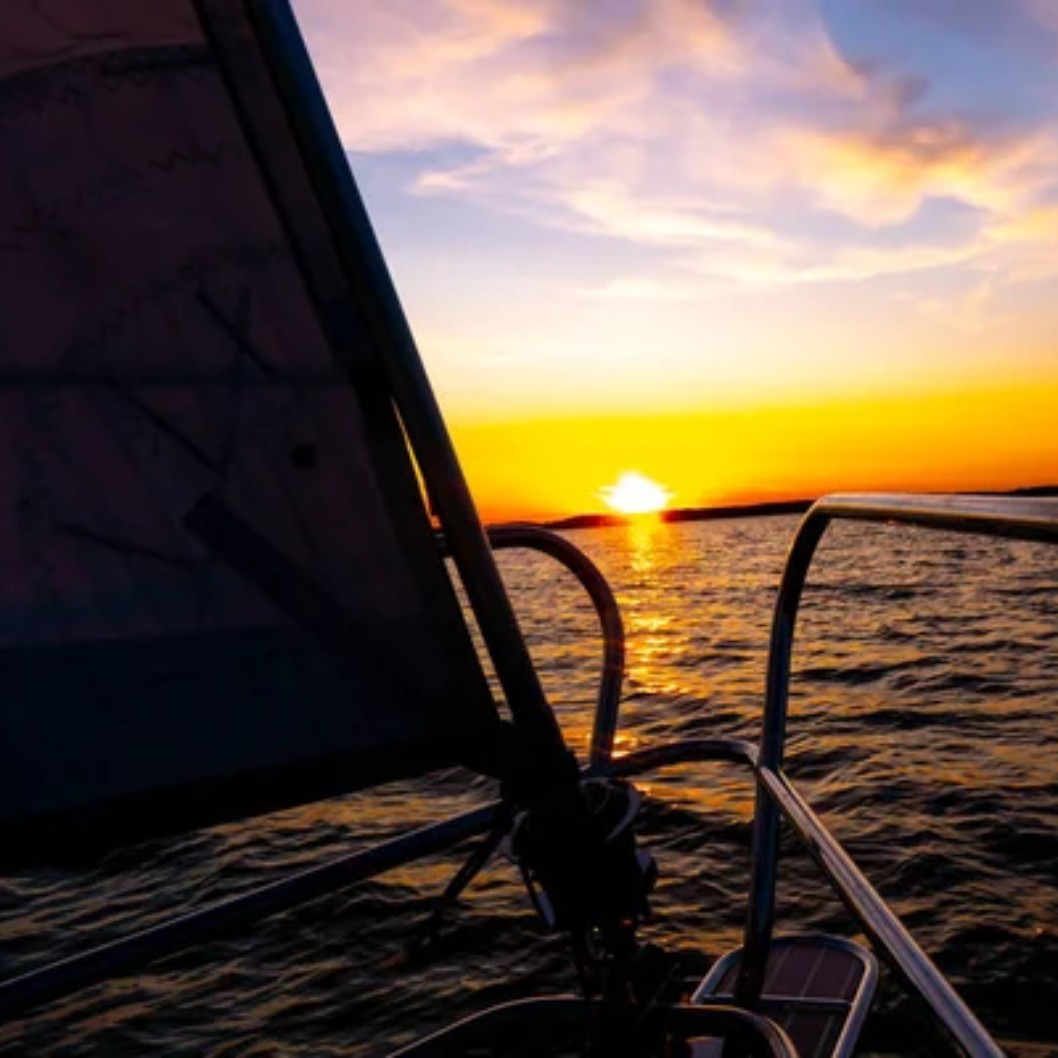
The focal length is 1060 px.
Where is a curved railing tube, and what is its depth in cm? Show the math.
Pixel: (604, 622)
Opposite edges: (540, 527), (612, 755)
Size in the image = sqrt((612 - 540)^2 + (755 - 527)^2) = 239 px
True size: about 32.0 cm
Distance from the camera = focal length * true size / size in the image = 1060 * 32.0 / 239 = 141.9 cm
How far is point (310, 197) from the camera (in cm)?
83.9
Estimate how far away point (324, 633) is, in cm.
91.5
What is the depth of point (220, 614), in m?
0.884
